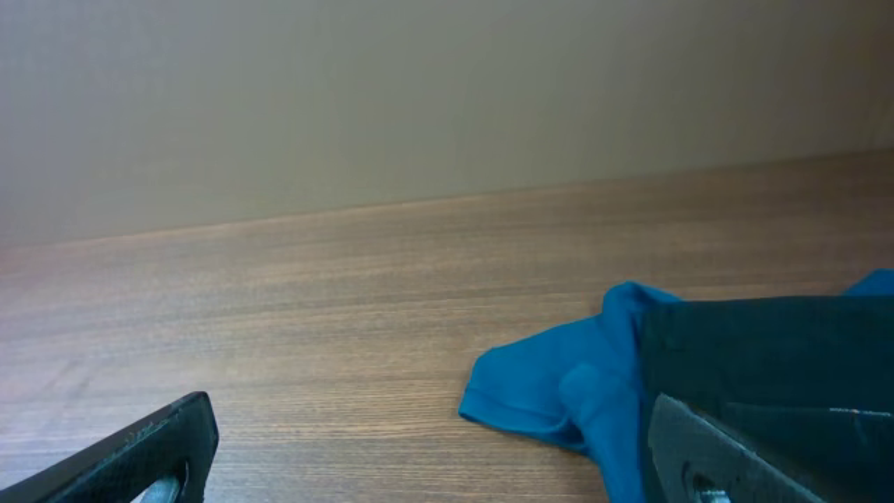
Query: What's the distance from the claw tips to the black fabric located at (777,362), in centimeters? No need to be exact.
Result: The fingertips are 28 centimeters from the black fabric located at (777,362).
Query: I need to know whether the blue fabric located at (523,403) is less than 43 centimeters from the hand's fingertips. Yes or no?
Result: Yes.
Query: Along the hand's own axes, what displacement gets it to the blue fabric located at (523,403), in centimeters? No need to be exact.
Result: The TCP reaches the blue fabric located at (523,403) after a tool-frame translation of 5 centimeters right, 15 centimeters down and 16 centimeters forward.
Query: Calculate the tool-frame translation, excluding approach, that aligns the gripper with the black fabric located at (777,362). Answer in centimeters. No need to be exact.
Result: The sideways and vertical offset from the gripper's axis to the black fabric located at (777,362) is 20 centimeters right and 11 centimeters down.
